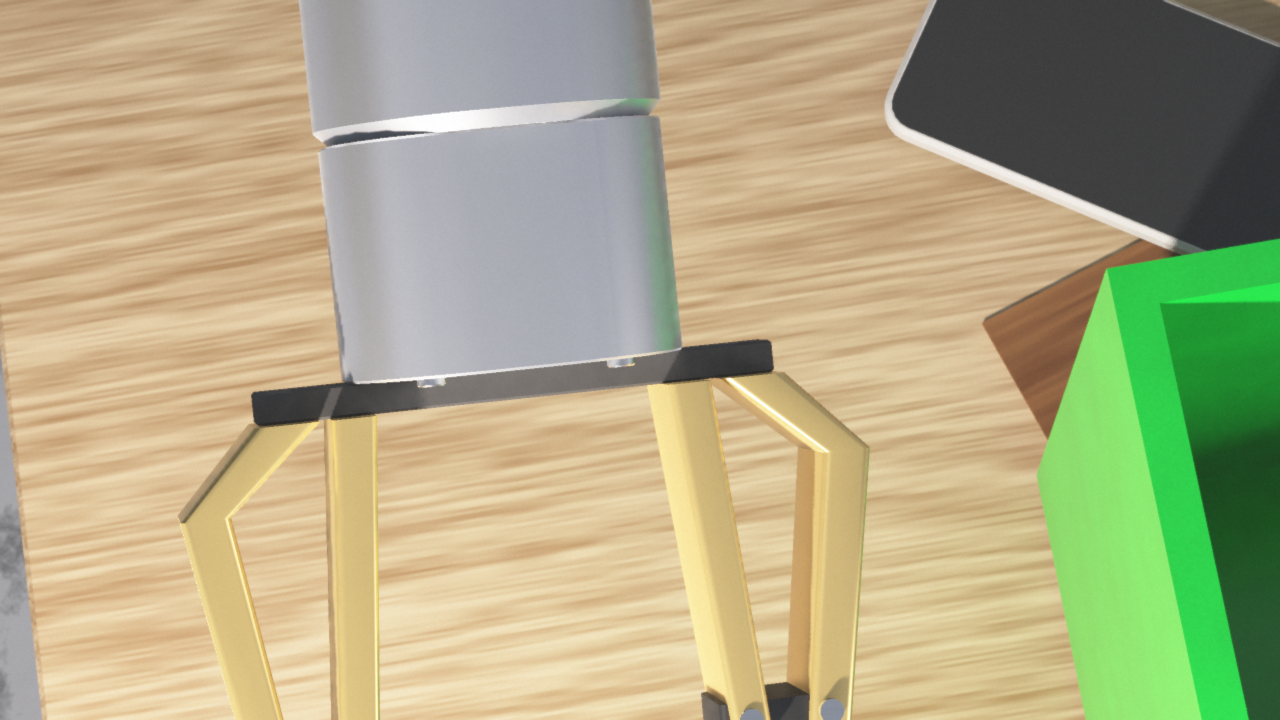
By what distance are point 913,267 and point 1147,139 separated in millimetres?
79

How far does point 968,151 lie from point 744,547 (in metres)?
0.136

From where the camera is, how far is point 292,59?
0.995m

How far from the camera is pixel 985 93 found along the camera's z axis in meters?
0.971

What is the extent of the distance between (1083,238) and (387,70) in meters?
0.442

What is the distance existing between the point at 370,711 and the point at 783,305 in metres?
0.409

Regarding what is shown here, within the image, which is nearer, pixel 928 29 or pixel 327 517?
pixel 327 517

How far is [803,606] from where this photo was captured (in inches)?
23.72

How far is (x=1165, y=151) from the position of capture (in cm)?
96.4

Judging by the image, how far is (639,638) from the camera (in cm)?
94.5

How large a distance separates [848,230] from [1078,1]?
0.322ft

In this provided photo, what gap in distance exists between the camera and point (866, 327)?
3.167 ft

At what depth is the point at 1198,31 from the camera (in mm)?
973

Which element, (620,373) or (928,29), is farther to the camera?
(928,29)

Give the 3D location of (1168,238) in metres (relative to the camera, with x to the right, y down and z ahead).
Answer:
(0.156, -0.036, 0.958)

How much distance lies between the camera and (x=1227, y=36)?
972 millimetres

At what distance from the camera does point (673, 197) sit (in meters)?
0.978

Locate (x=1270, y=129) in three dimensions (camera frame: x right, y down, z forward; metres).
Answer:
(0.187, -0.069, 0.964)

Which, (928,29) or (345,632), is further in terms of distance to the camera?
(928,29)

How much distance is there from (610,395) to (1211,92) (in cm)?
20.1

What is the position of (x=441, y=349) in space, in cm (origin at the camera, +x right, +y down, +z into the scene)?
(-3.5, -0.2, 56.6)
